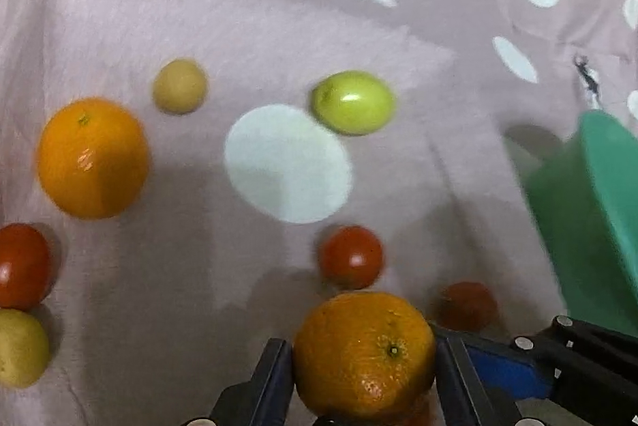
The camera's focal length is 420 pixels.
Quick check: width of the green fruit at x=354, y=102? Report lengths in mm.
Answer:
The green fruit at x=354, y=102: about 46 mm.
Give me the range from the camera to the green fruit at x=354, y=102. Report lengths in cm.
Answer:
The green fruit at x=354, y=102 sits about 21.1 cm away.
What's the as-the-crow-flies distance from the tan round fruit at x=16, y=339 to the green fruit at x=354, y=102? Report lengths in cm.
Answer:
The distance is about 18.6 cm.
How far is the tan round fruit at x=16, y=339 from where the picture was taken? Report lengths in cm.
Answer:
Around 9.4 cm.
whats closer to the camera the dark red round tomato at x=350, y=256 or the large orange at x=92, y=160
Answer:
Should be the large orange.
